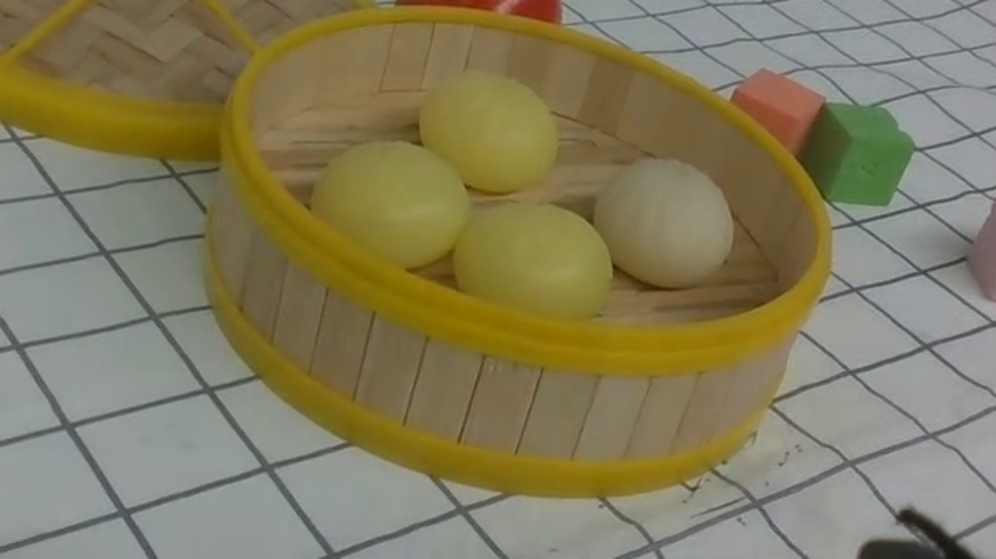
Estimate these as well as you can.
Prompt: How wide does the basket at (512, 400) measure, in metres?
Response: 0.195 metres

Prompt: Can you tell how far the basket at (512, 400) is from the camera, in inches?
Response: 17.2 inches

